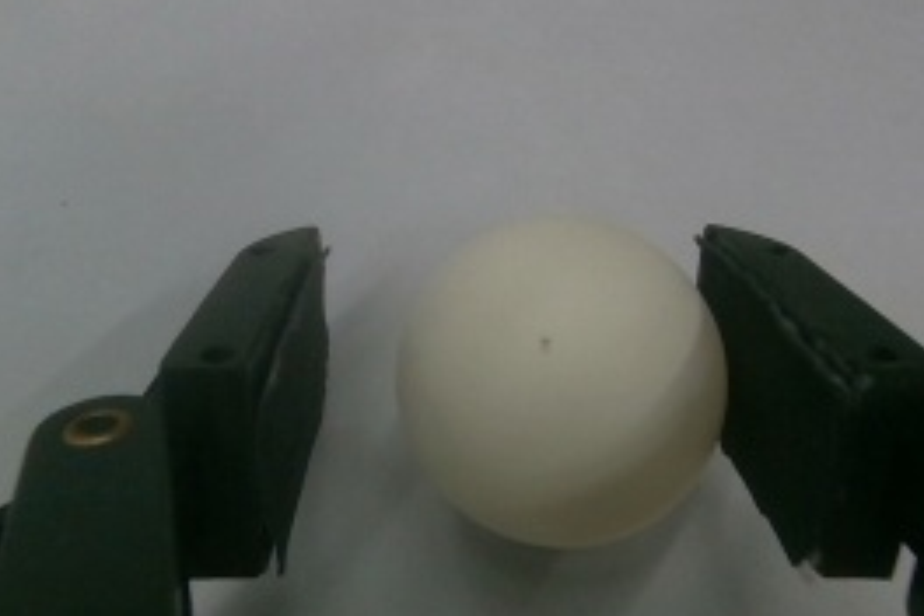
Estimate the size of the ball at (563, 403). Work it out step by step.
True size ~ 3.8 cm
Edges: (563, 218), (563, 547)
Size in pixels = 547 - 218 = 329 px
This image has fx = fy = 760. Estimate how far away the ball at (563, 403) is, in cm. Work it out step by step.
Distance = focal length * true size / size in pixels = 760 * 3.8 / 329 = 8.8 cm
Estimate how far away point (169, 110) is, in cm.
13.9
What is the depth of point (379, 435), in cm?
11.0
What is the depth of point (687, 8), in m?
0.175
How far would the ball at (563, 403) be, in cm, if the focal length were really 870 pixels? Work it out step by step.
Distance = focal length * true size / size in pixels = 870 * 3.8 / 329 = 10.0 cm
